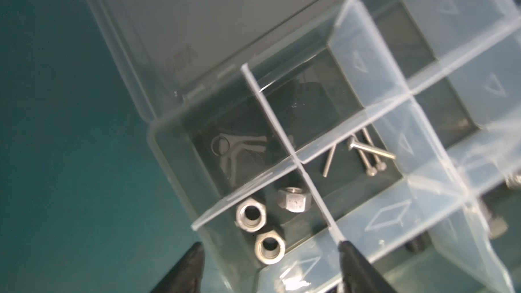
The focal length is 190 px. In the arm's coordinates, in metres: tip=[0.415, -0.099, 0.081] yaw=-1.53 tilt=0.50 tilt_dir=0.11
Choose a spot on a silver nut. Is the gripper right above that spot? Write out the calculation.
Silver nut: pixel (294, 199)
Spot straight below the gripper: (272, 212)
Offset right in the image ≈ 0.017 m
Offset up in the image ≈ 0.015 m
Image right, in the arm's axes = (cos(yaw), sin(yaw)) = (cos(-1.53), sin(-1.53)) = (0.041, -0.999)
Image up, in the arm's axes = (-sin(yaw), cos(yaw)) = (0.999, 0.041)
Move = offset right × image right + offset up × image up = 0.017 × (0.041, -0.999) + 0.015 × (0.999, 0.041) = (0.016, -0.016) m
Goal = tip + move = (0.415, -0.099) + (0.016, -0.016) = (0.431, -0.115) m
Length of the move = √(0.016² + (-0.016)²) = 0.023 m
Lined up (within 0.02 m)? 0.023 ≥ 0.02, so no
